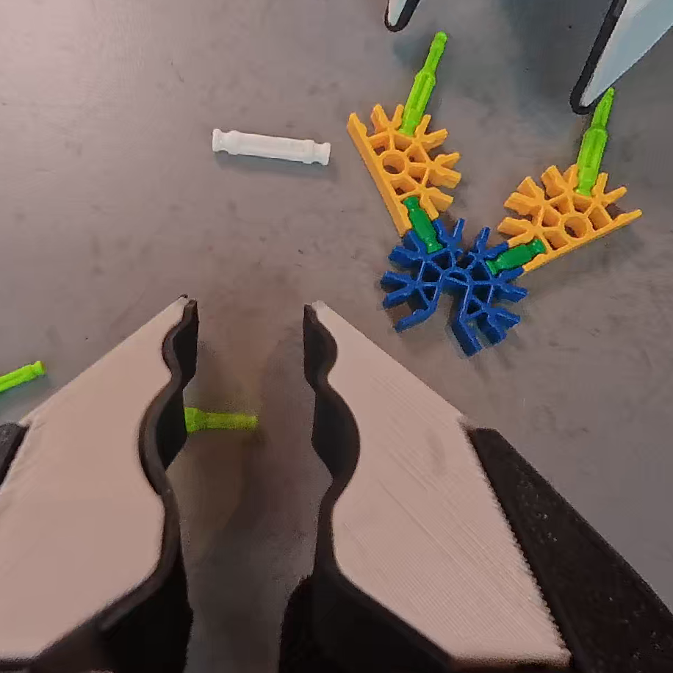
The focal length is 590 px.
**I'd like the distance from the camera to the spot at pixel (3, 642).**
The depth is 5.8 centimetres.

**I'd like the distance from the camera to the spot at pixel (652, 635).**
The depth is 6.9 centimetres.

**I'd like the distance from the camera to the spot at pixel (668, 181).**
The depth is 19.1 centimetres.

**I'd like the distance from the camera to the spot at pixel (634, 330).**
The depth is 17.6 centimetres.

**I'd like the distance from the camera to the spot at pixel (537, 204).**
The depth is 17.5 centimetres.

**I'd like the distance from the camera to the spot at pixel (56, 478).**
The depth is 7.9 centimetres.

